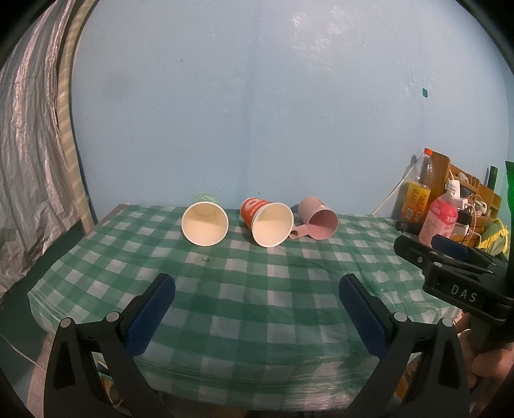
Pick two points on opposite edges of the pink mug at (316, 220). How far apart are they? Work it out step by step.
Actual size ≈ 8.4 cm
Edges: (311, 237), (322, 201)
Apparent size = √((322 − 311)² + (237 − 201)²) = 38 px
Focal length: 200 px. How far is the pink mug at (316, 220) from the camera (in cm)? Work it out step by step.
Depth = focal length × actual size ÷ apparent size = 200 × 8.4 ÷ 38 = 44.2 cm
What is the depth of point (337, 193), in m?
0.533
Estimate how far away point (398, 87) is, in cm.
38.0
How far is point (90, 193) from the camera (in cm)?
47.3
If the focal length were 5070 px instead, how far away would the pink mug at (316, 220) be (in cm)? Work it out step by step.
Depth = focal length × actual size ÷ apparent size = 5070 × 8.4 ÷ 38 = 1120.7 cm
